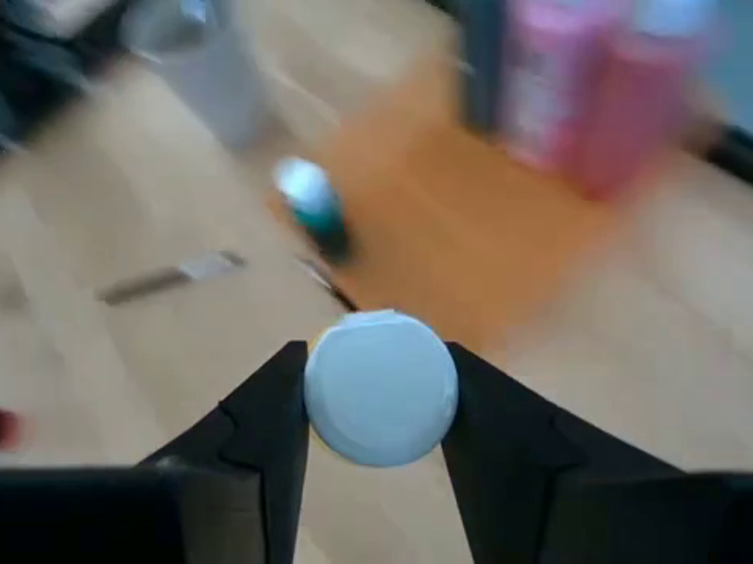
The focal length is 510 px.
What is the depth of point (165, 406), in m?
0.40
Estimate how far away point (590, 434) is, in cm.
6.6
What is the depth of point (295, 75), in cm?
50.5
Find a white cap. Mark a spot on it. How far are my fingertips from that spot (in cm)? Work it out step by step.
Where the fingertips would meet: pixel (378, 364), depth ≈ 10.9 cm
White cap: pixel (381, 368), depth ≈ 8.7 cm
Ahead = object depth - fingertip depth = 8.7 - 10.9 = -2.2 cm
Right of the fingertips ≈ -0.1 cm
Down from the fingertips ≈ -0.3 cm
Total distance = √(ahead² + right² + down²) = √((-2.2)² + (-0.1)² + (-0.3)²) = 2.2 cm
